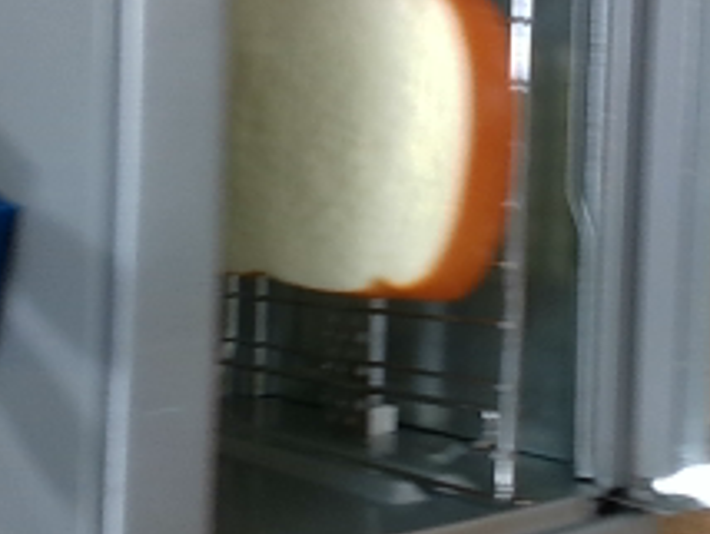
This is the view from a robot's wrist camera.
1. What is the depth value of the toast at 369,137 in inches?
approx. 12.1 in
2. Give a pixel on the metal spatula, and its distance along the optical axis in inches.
not in frame
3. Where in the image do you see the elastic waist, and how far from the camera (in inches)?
no elastic waist in this image
